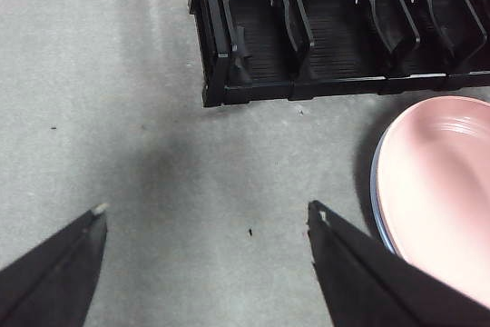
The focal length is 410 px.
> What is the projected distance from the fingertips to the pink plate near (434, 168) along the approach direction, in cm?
The pink plate near (434, 168) is 22.2cm ahead.
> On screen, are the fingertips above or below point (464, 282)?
In the frame, the fingertips are above point (464, 282).
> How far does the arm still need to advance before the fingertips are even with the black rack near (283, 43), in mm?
296mm.
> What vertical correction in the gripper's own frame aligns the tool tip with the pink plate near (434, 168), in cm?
It's 10.0cm down.
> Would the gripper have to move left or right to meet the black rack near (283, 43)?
It's right for the black rack near (283, 43).
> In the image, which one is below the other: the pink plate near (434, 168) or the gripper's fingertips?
The gripper's fingertips appear below the pink plate near (434, 168) in the image.
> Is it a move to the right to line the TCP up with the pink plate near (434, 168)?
Yep.
